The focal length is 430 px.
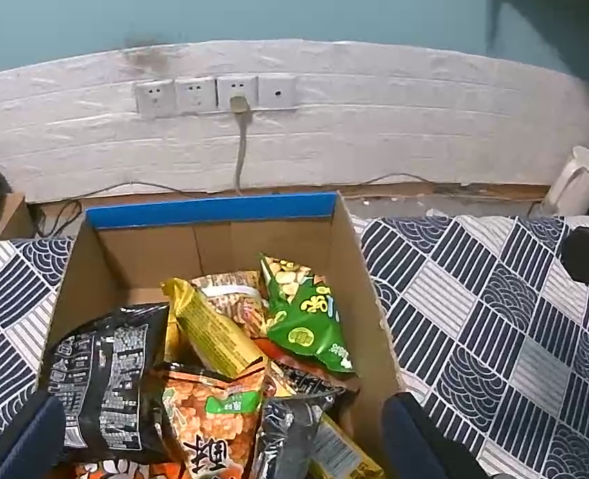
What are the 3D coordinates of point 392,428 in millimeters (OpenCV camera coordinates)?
(28, 50, 105)

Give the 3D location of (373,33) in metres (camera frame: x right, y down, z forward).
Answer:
(0.179, -0.427, 0.803)

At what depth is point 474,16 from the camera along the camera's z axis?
0.785 metres

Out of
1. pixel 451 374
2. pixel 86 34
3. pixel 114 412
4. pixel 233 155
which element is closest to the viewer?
pixel 114 412

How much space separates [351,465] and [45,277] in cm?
37.6

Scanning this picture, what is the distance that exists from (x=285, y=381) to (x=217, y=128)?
0.762 metres

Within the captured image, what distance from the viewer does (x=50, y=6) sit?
635 millimetres

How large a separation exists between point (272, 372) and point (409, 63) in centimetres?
81.2

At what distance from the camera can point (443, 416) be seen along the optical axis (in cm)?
33.4

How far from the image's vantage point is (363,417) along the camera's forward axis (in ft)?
0.958

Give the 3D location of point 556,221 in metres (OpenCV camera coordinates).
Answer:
(0.387, -0.034, 0.537)

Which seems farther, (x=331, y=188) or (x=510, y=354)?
(x=331, y=188)

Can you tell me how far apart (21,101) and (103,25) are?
263mm

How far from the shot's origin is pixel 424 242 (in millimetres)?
474

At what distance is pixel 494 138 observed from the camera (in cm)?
103.3

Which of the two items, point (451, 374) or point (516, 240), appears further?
point (516, 240)

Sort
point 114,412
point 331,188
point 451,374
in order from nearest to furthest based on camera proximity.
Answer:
point 114,412, point 451,374, point 331,188

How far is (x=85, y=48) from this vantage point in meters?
0.718

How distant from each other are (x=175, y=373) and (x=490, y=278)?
0.383 metres

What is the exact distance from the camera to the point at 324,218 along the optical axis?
1.248ft

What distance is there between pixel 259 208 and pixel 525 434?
33.8 centimetres

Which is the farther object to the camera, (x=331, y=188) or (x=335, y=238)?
(x=331, y=188)

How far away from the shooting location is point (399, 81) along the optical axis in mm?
892
